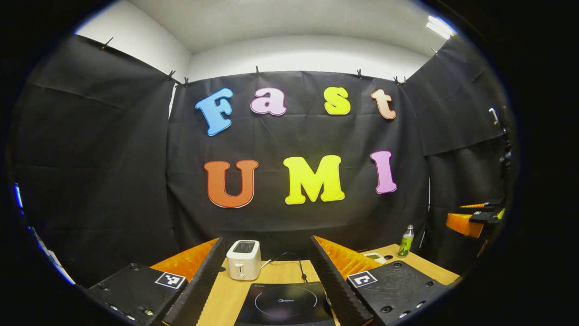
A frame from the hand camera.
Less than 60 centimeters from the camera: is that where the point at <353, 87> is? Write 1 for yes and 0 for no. 0
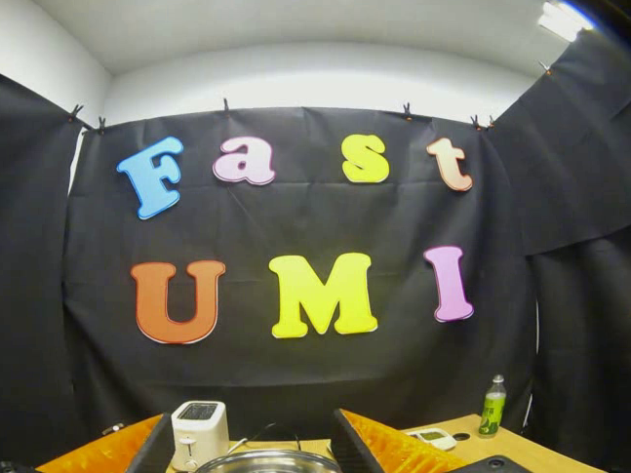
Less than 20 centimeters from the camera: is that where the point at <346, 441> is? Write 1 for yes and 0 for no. 1
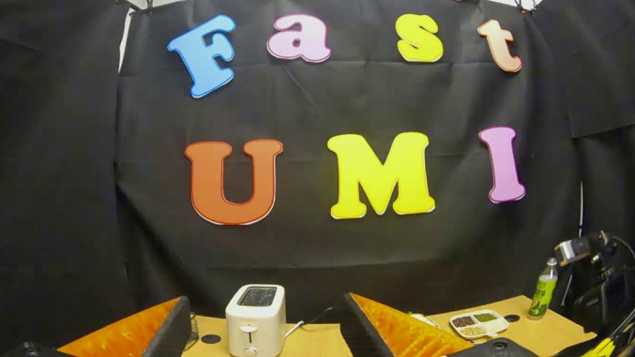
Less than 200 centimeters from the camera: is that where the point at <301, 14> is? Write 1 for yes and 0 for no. 1
